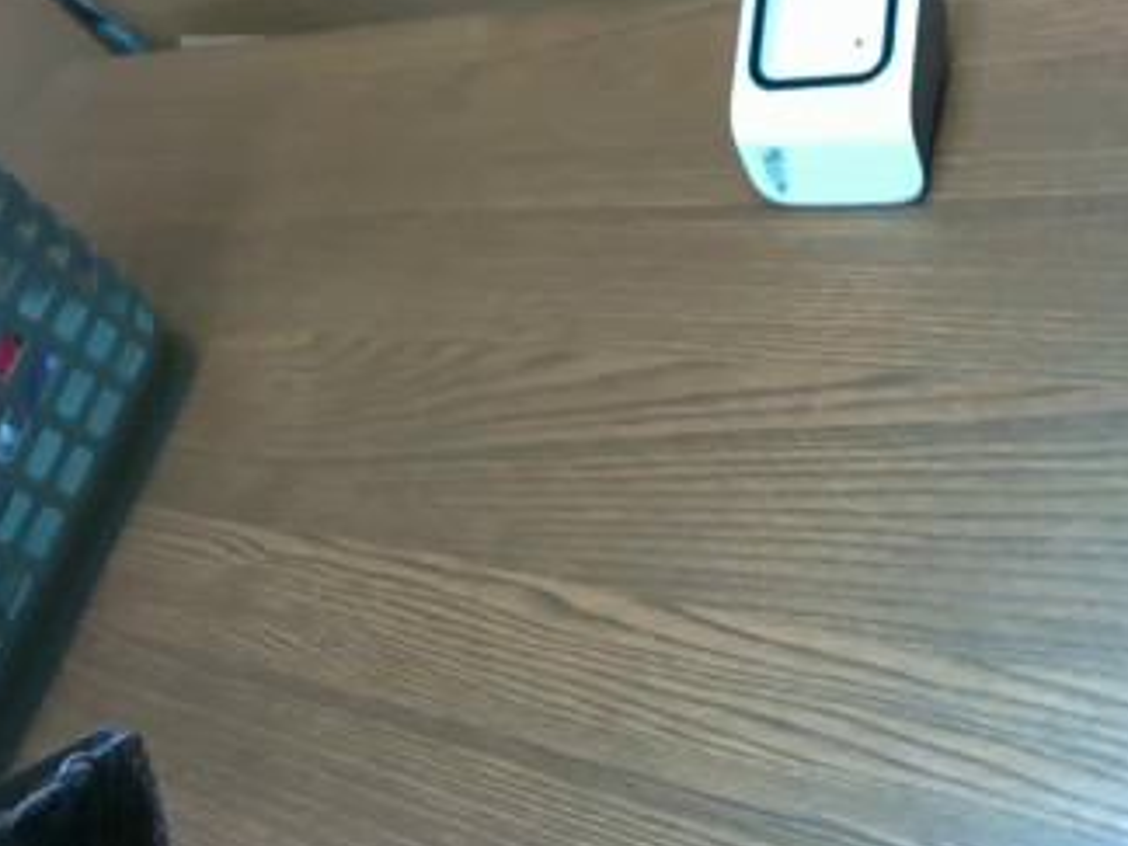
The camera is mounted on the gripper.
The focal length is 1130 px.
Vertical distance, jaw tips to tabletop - 34.1 cm
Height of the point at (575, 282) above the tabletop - 0.0 cm
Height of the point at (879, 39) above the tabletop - 7.0 cm
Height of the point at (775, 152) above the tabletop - 4.2 cm
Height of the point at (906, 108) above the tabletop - 5.5 cm
